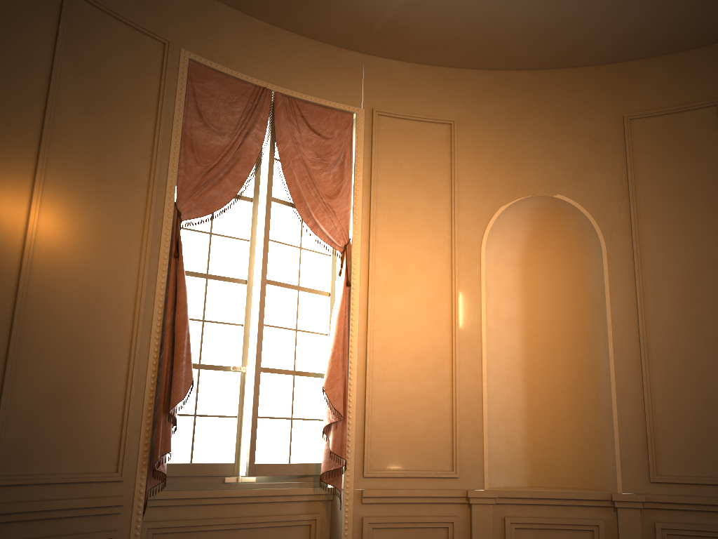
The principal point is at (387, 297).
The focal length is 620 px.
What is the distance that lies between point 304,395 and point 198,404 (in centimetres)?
75

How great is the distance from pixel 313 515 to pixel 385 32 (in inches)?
142

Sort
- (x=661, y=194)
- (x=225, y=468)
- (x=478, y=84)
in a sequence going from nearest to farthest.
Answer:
(x=225, y=468) < (x=661, y=194) < (x=478, y=84)

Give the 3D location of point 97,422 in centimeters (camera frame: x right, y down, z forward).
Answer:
(-161, 69, 345)

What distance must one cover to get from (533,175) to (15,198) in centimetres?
360

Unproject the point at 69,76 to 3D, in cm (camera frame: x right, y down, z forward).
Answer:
(-183, -127, 357)

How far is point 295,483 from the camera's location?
433 cm

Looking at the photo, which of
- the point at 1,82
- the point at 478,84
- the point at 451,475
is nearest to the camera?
the point at 1,82

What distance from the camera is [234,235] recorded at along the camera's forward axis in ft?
14.6

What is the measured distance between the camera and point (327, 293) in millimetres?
4735

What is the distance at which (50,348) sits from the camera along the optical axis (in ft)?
10.9

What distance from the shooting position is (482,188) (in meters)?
4.98

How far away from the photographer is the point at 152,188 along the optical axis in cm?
388

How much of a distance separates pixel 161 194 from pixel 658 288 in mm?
3546

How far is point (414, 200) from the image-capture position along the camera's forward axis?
487cm

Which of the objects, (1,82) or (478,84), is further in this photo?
(478,84)

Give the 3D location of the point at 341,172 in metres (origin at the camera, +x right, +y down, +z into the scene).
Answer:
(-0.35, -0.95, 4.72)

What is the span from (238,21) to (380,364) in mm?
2703

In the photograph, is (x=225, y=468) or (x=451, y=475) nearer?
(x=225, y=468)

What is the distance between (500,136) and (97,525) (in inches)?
156

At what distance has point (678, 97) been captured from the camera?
4857 millimetres

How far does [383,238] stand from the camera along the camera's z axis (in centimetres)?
474

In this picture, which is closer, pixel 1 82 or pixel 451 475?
pixel 1 82
